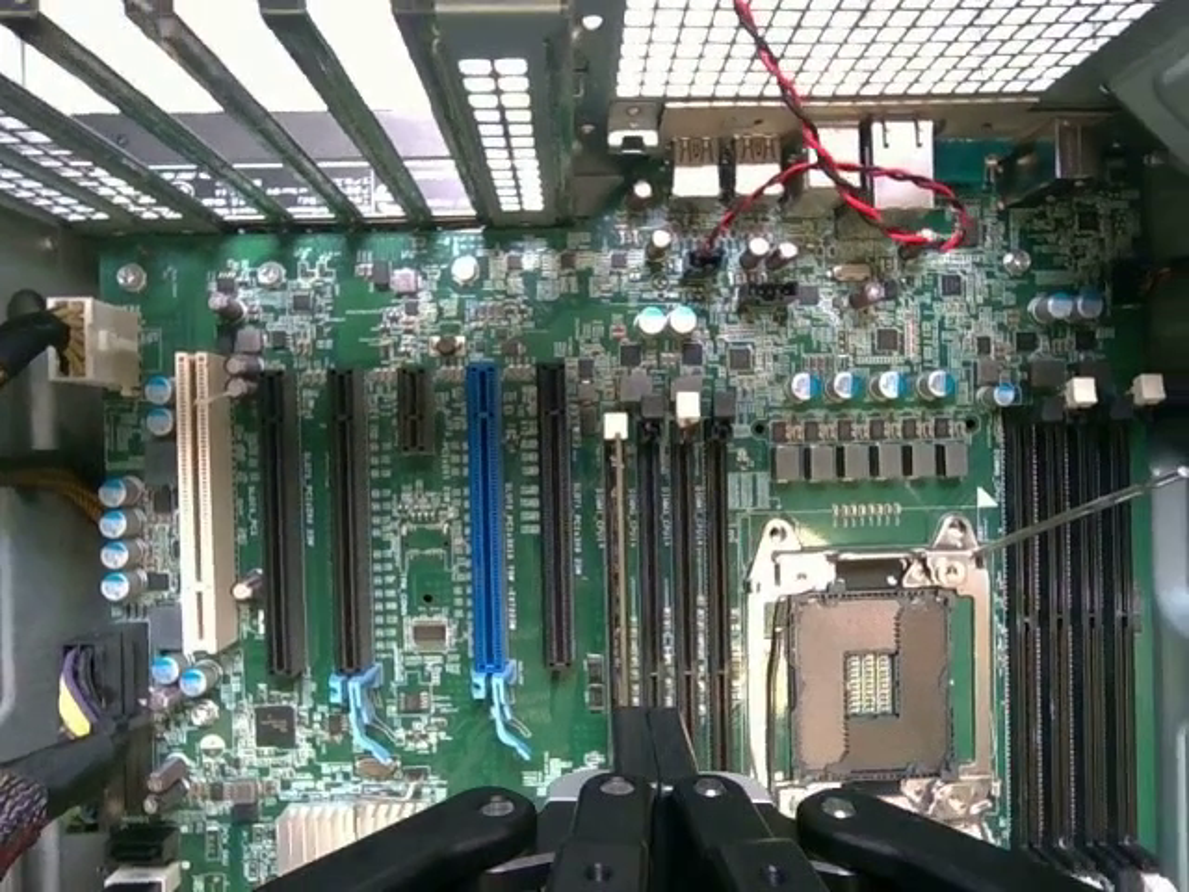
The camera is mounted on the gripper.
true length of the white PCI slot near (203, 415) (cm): 8.5
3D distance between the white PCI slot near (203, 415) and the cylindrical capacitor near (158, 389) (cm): 2.0
